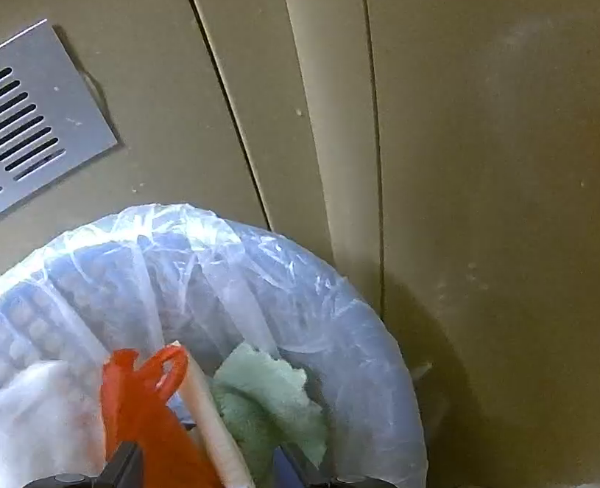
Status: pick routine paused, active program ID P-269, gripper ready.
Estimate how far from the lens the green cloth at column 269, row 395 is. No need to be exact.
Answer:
Maybe 281 millimetres.
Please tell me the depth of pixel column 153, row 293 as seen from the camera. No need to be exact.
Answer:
I'd estimate 282 millimetres.
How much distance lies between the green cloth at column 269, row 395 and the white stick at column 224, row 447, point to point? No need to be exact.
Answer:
Straight line: 37 millimetres.
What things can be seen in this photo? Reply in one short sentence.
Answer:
There is a lined bin holding an orange-red plastic bag, a green cloth, a pale stick and something white, next to brown panels and a slotted metal plate.
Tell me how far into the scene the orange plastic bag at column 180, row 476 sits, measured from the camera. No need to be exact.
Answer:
That's 241 millimetres.
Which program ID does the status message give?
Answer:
P-269
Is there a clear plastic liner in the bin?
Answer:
Yes, there is.
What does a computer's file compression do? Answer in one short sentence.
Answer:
It encodes data in fewer bits so that files take up less storage space.
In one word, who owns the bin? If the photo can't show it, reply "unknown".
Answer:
Unknown
